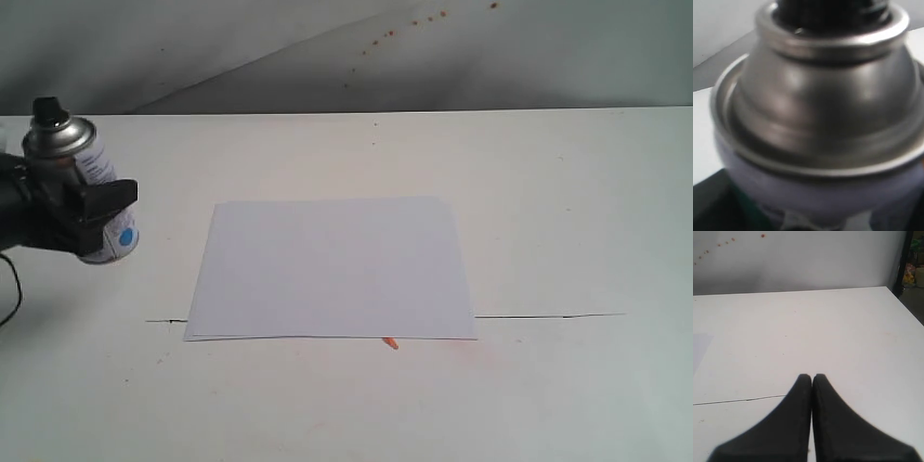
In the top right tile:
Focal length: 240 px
measured depth of point (x=697, y=123) (inches)	15
more distant of point (x=699, y=133) / point (x=701, y=44)	point (x=701, y=44)
point (x=717, y=150) distance to camera (inches)	13
point (x=907, y=35) observed depth (inches)	24
distance point (x=701, y=44) to point (x=717, y=150) (inches)	10
